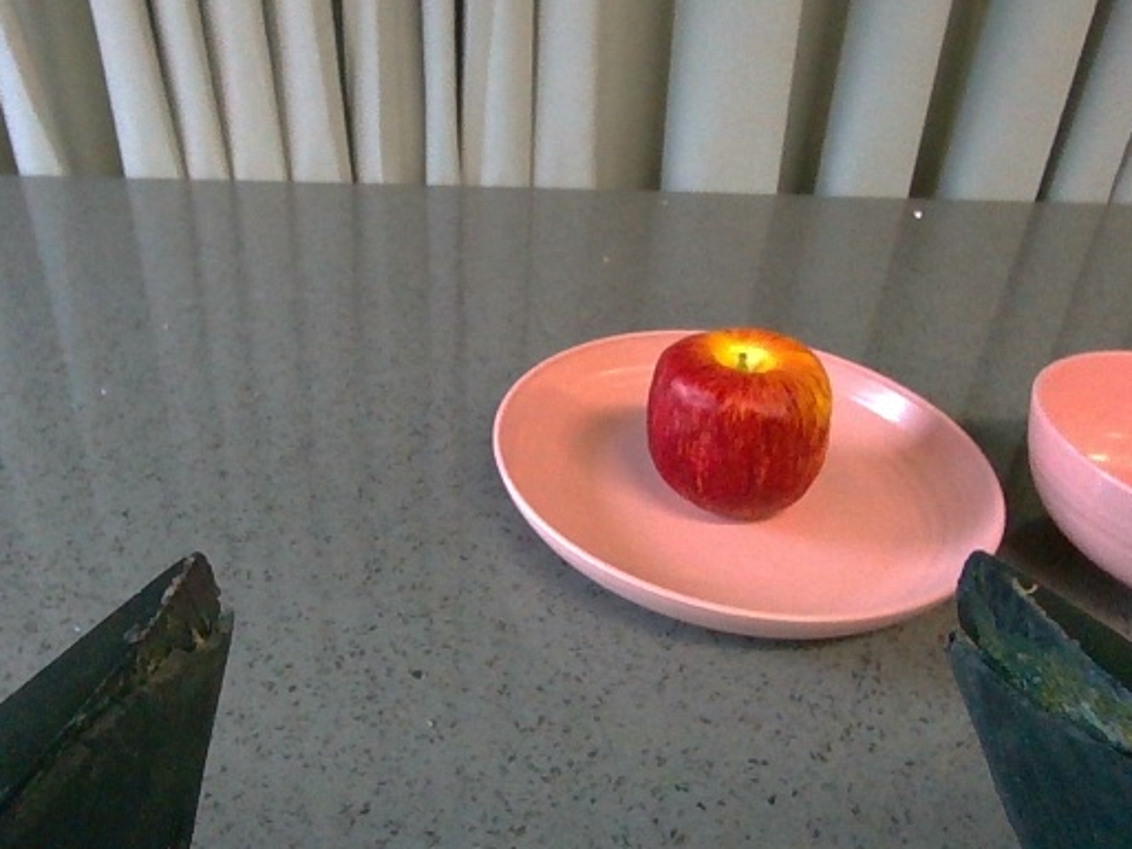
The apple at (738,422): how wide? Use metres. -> 0.066 m
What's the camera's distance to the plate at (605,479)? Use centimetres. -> 36.8 cm
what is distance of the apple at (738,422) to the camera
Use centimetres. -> 31.0 cm
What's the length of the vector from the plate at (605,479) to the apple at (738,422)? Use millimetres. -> 75 mm
